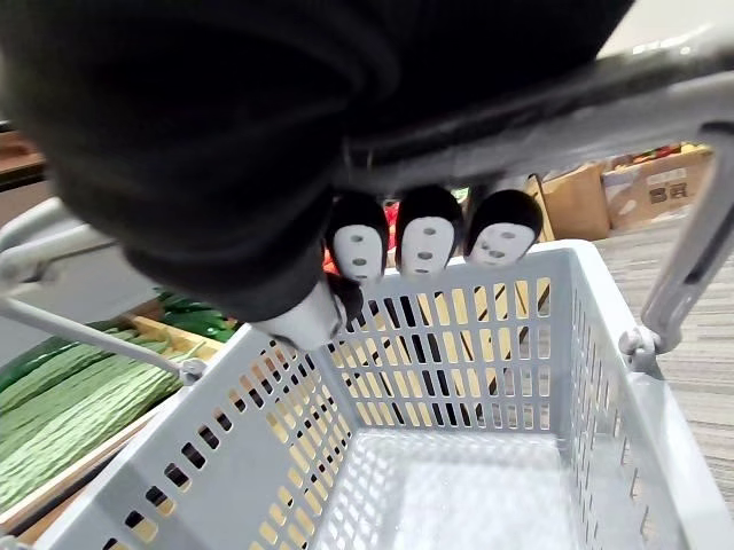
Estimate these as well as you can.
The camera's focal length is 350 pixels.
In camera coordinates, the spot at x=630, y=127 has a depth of 0.05m.
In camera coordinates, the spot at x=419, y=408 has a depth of 0.35m.
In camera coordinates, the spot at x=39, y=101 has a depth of 0.04m.
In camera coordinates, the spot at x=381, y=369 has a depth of 0.34m.
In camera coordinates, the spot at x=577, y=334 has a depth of 0.24m.
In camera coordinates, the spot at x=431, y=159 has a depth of 0.06m.
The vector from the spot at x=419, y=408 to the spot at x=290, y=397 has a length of 0.13m.
